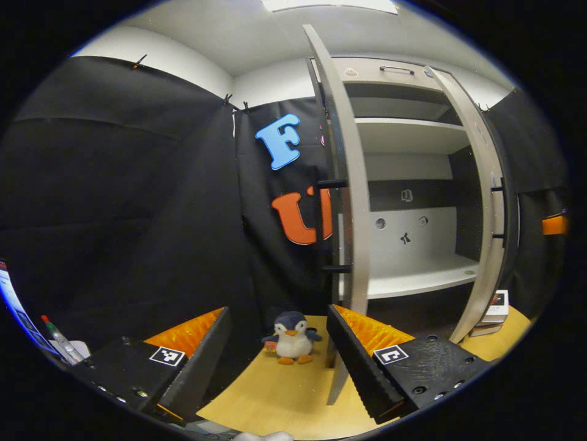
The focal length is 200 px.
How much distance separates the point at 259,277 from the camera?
124.3cm

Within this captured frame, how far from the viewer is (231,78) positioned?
148.5cm

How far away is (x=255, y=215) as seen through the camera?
3.856 ft

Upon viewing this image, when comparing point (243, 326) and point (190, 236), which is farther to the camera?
point (243, 326)

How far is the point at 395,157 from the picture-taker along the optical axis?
63.6 cm

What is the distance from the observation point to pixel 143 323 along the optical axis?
1.603 ft

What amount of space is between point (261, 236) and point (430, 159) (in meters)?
1.022

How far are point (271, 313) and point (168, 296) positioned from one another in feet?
2.748

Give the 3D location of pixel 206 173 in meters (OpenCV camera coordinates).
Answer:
(-0.427, -0.270, 0.891)

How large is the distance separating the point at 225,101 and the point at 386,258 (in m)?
1.286

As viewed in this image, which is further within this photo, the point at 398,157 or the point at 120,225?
the point at 398,157

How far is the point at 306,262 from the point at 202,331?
43.84 inches

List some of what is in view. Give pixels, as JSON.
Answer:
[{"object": "worktop", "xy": [279, 397]}]

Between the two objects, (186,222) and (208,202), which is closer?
(186,222)

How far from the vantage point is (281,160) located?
1.150 meters

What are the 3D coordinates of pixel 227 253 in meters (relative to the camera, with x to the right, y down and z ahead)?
(-0.360, 0.204, 1.031)

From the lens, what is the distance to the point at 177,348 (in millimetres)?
74

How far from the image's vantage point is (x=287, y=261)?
47.40 inches
